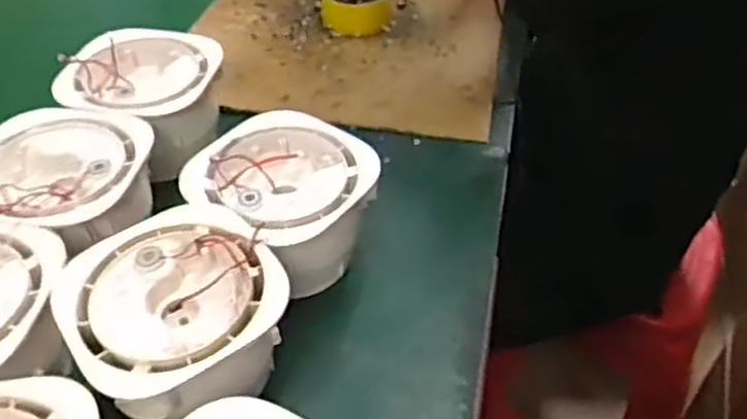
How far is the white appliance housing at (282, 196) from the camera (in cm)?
58.9
